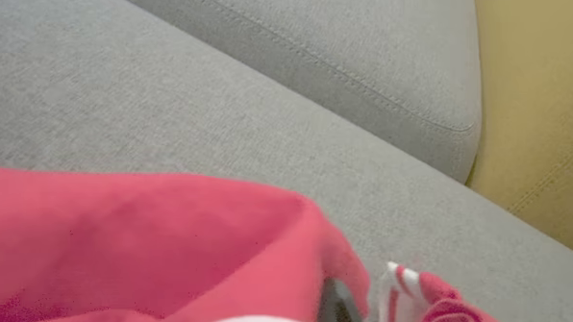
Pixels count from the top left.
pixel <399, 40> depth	55 cm.
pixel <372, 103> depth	49 cm.
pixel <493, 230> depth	32 cm.
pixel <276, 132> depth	30 cm.
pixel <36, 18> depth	29 cm.
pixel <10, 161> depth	20 cm.
